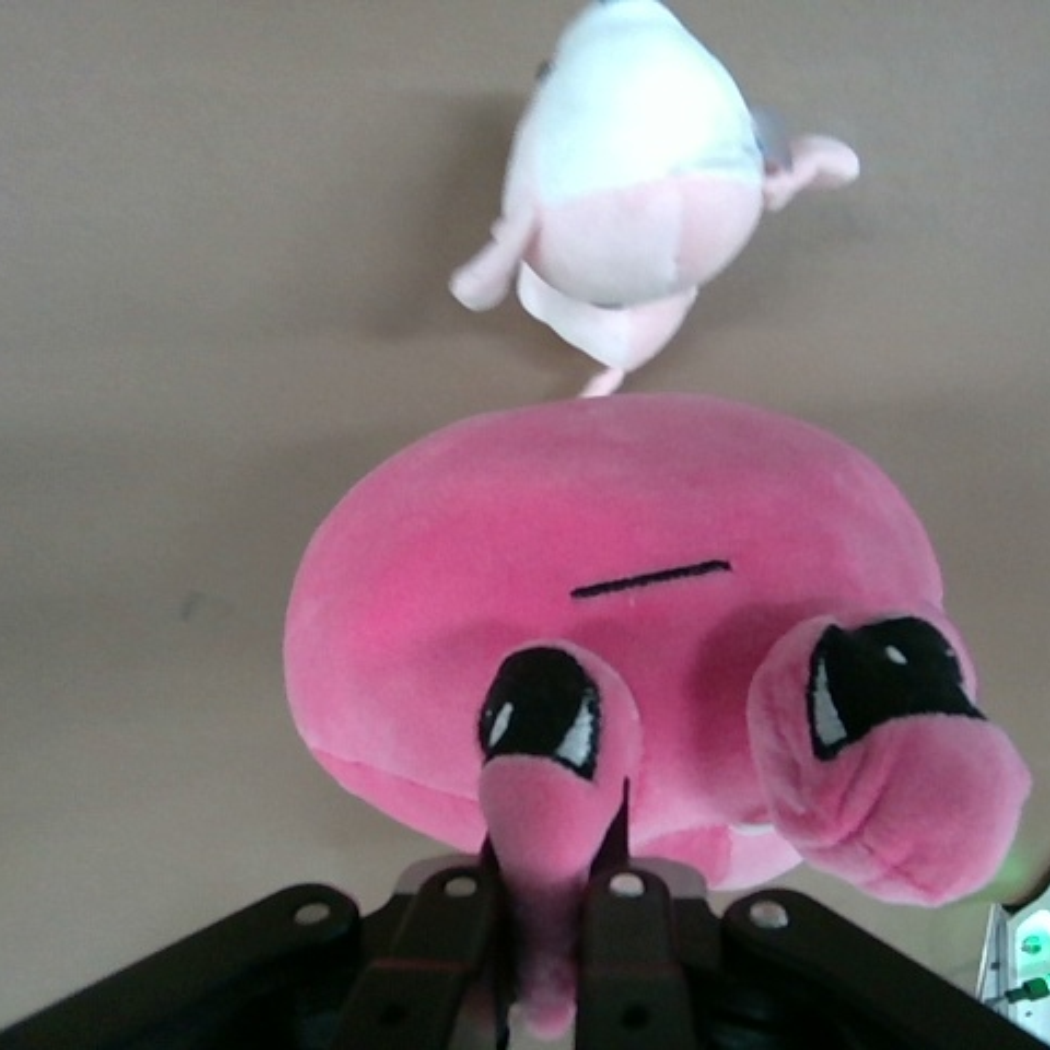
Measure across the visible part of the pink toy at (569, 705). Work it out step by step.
Physical span ≈ 15.0 cm
Edges: (342, 782), (939, 582)
Apparent span = √((939 − 342)² + (782 − 582)²) = 630 px
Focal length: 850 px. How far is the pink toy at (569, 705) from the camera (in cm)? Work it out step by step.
Distance = focal length × physical span ÷ apparent span = 850 × 15.0 ÷ 630 = 20.2 cm
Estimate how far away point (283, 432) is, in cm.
45.2
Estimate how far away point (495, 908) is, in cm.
11.6
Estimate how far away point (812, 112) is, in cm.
45.4
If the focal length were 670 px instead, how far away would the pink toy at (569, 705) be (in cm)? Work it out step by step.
Distance = focal length × physical span ÷ apparent span = 670 × 15.0 ÷ 630 = 16.0 cm
